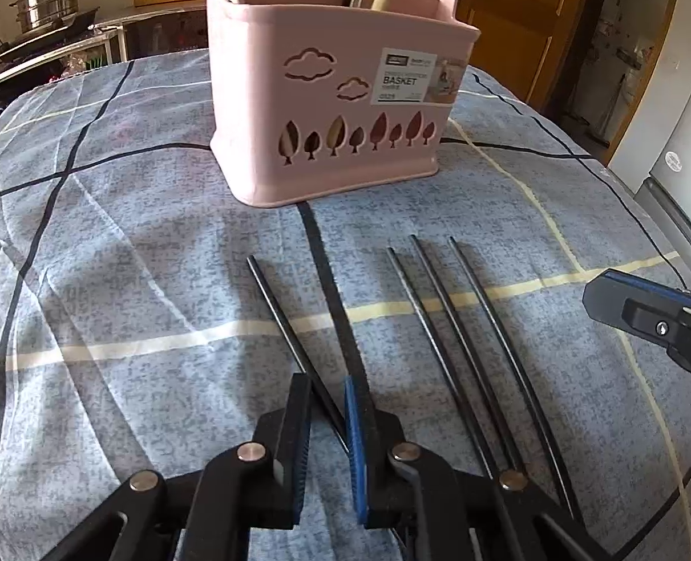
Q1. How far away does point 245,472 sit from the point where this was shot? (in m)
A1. 0.068 m

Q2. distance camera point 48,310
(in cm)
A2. 11.9 cm

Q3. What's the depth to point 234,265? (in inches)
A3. 6.0 in

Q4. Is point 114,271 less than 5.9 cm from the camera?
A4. no

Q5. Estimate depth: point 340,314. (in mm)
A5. 146 mm

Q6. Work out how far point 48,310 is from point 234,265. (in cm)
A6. 9.5 cm

